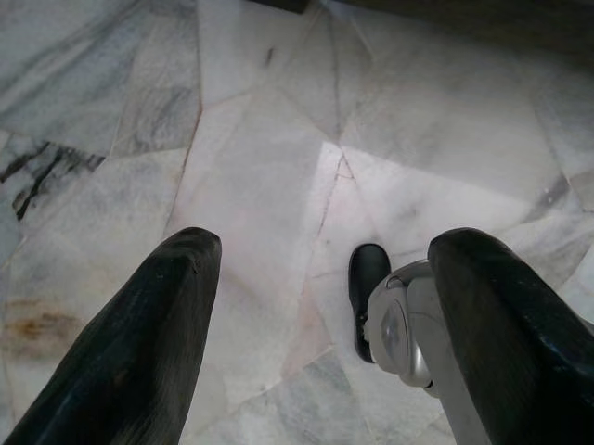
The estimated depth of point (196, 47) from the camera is 66.2 centimetres.
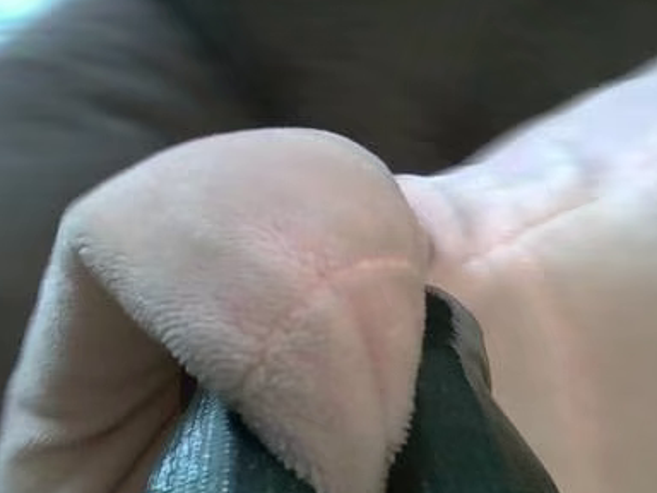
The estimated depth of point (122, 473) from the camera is 9.3 centimetres.
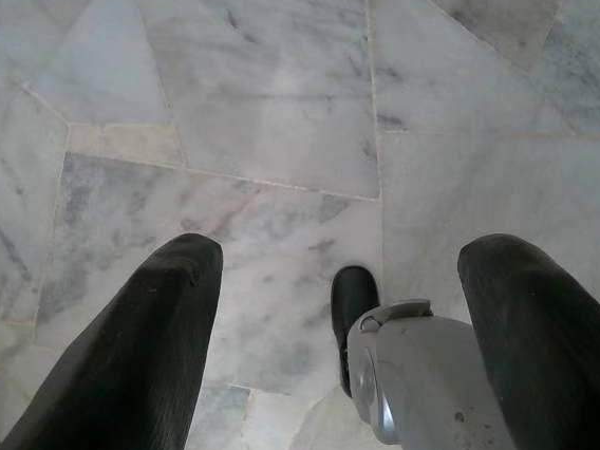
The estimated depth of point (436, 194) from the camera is 62.9 centimetres.
